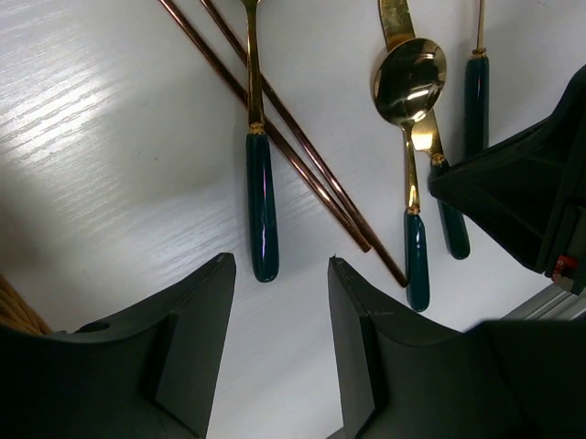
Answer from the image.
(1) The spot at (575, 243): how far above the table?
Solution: Relative to the table, the height of the spot at (575, 243) is 9.5 cm.
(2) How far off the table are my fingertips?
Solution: The tool tip's height over the table is 5.3 cm.
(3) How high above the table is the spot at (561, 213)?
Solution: Measured up from the table, the spot at (561, 213) is at 8.9 cm.
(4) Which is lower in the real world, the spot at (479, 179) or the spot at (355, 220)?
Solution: Of the spot at (479, 179) and the spot at (355, 220), the spot at (355, 220) is lower.
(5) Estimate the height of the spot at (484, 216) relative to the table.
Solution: Relative to the table, the height of the spot at (484, 216) is 4.0 cm.
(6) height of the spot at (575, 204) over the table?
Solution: Relative to the table, the height of the spot at (575, 204) is 9.4 cm.
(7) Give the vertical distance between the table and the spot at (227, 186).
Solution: The spot at (227, 186) is 0.0 cm above the table.
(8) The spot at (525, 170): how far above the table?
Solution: The spot at (525, 170) is 6.5 cm above the table.
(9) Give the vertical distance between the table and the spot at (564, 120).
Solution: The spot at (564, 120) is 8.6 cm above the table.
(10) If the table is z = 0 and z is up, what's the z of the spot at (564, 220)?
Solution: Relative to the table, the height of the spot at (564, 220) is 9.1 cm.
